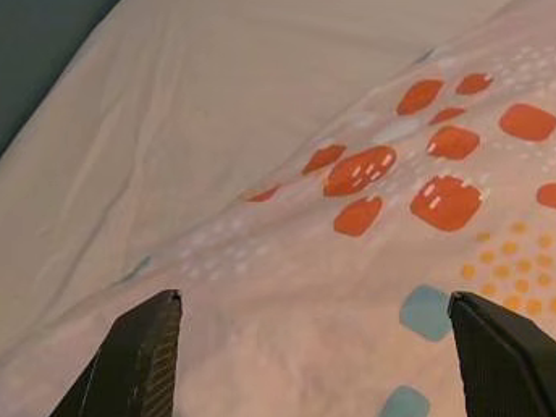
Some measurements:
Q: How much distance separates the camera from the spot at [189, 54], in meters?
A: Approximately 0.741 m
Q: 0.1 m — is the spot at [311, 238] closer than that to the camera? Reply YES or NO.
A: NO
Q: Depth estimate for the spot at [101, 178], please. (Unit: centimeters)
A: Approximately 57.8 cm
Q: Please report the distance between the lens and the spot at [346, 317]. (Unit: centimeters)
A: Approximately 28.5 cm
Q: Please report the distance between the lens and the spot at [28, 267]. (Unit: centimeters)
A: Approximately 49.4 cm
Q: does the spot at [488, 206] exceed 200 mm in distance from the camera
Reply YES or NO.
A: YES
